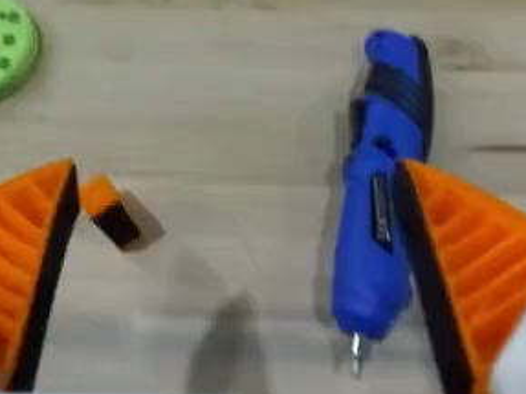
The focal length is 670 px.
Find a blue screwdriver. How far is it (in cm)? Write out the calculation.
Pixel: (391, 118)
Opposite edges: (359, 377), (401, 33)
Span in pixels = sqrt((401 - 359)^2 + (377 - 33)^2) = 347 px
True span: about 22.7 cm
Depth = focal length * true span / span in pixels = 670 * 22.7 / 347 = 43.8 cm
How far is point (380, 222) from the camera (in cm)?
40.4
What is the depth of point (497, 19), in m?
0.499
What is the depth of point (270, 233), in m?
0.450
